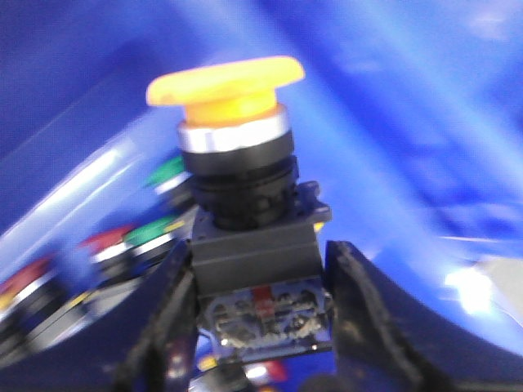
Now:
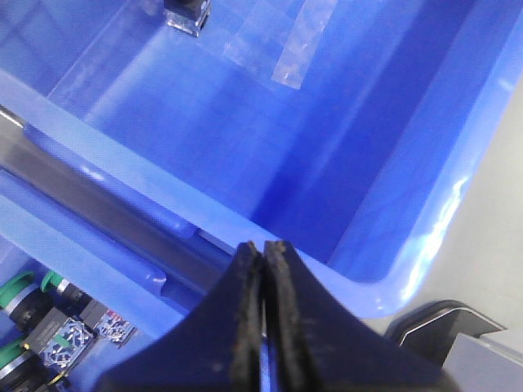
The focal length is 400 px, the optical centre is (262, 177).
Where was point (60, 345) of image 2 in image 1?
hidden
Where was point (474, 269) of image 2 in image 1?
out of view
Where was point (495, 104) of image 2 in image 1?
out of view
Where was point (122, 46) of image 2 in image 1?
out of view
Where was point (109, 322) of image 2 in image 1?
hidden
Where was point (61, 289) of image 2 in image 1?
hidden
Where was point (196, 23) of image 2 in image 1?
out of view
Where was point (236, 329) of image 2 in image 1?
on the gripper
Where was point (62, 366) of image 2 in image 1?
hidden
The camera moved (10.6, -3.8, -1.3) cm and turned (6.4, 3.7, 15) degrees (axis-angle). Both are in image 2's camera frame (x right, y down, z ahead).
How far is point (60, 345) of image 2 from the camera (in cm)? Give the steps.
In image 1: hidden, so can't triangulate
Depth ≈ 29.1 cm
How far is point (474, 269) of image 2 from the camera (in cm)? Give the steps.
In image 1: out of view, so can't triangulate
Depth ≈ 103.8 cm
